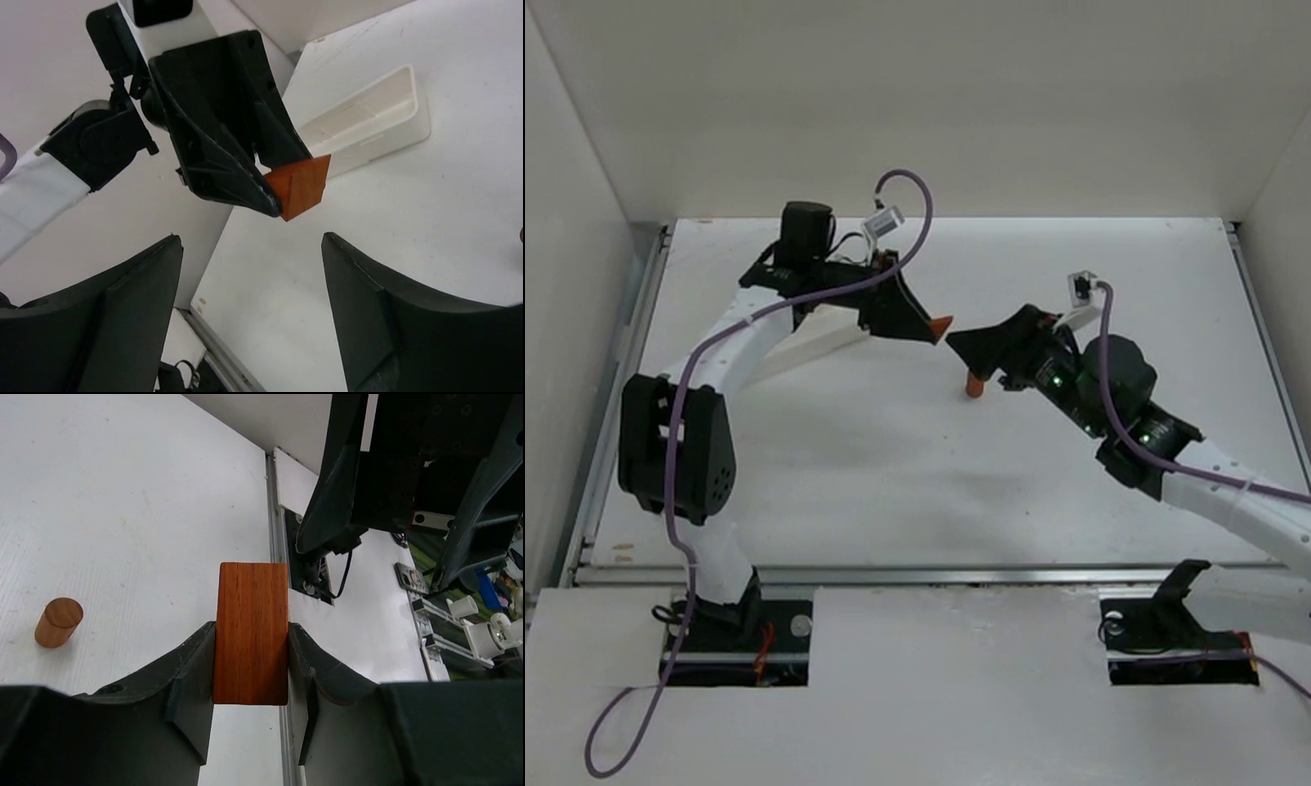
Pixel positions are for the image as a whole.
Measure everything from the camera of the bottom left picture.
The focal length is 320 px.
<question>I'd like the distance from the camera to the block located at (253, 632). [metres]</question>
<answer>0.128</answer>
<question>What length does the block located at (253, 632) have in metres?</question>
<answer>0.058</answer>
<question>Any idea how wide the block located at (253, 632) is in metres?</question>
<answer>0.029</answer>
